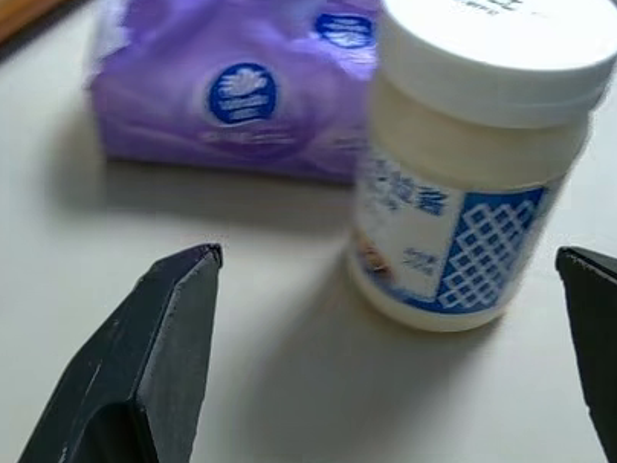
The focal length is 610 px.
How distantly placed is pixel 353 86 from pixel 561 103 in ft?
0.294

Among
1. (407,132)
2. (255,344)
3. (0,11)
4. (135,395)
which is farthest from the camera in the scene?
(0,11)

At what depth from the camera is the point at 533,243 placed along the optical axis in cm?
17.0

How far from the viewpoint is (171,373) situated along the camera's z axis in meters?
0.081

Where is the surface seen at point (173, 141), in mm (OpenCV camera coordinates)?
(-50, -33, 226)

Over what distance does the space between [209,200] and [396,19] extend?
11.7 centimetres

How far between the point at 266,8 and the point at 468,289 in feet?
0.379

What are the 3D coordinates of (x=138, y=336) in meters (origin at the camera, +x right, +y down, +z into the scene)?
(-0.021, 0.013, 0.078)

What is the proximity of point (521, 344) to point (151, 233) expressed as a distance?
13.3 cm

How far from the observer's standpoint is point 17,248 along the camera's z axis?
0.707 ft

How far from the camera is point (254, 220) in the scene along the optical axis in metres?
0.226

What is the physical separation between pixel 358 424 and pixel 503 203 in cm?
7.5

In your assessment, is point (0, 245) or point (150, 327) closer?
point (150, 327)

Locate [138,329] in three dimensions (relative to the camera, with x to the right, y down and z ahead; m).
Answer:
(-0.022, 0.013, 0.079)

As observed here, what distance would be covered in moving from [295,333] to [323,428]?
1.30 inches

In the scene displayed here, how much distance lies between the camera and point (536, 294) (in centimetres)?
20.3

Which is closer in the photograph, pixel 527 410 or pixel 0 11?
pixel 527 410

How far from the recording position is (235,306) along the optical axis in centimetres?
20.0

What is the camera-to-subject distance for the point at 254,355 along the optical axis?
0.615 feet

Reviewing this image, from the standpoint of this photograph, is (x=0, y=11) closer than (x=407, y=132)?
No

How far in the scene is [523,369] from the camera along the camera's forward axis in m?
0.184

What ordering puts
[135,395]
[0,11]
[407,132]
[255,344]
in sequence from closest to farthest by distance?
[135,395] → [407,132] → [255,344] → [0,11]

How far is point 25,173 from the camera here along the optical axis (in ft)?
0.795
